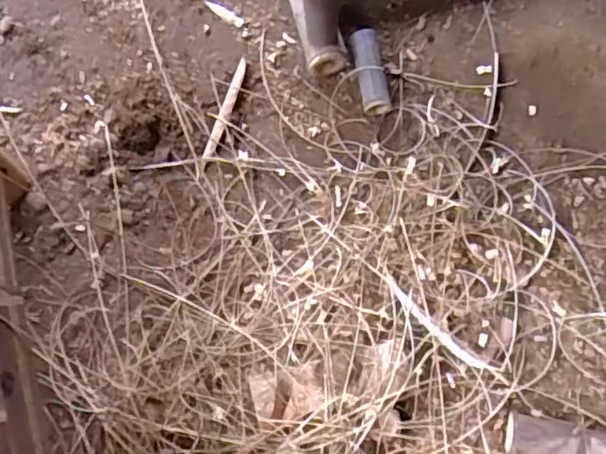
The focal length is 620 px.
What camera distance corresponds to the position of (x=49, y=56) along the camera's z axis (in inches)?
54.04

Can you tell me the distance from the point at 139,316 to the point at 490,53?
0.92m

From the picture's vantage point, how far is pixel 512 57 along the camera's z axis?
1.34 m

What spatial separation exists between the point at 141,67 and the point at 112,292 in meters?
0.49

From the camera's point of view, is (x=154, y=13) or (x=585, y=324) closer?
(x=585, y=324)

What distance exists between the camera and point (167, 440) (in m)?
1.14

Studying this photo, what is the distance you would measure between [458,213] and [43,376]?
84.6 cm

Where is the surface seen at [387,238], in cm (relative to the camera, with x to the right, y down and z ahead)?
(16.9, 2.3, 124.1)

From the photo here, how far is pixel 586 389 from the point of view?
1142 millimetres

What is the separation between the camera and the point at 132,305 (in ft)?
3.98

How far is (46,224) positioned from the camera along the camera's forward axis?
126.7cm

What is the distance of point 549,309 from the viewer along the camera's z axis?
1.19 metres

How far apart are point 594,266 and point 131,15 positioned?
43.91 inches

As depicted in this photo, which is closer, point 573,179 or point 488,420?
point 488,420

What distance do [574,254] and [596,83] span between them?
0.39 metres

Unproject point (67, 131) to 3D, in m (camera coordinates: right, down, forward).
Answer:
(-0.484, -0.197, 1.318)

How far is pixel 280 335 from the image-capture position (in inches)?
46.66

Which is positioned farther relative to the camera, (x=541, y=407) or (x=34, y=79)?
(x=34, y=79)

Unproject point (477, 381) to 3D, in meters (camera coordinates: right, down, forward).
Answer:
(0.327, 0.289, 1.151)

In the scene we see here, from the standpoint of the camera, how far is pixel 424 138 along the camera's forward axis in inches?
51.25

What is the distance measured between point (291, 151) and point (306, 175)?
65 mm
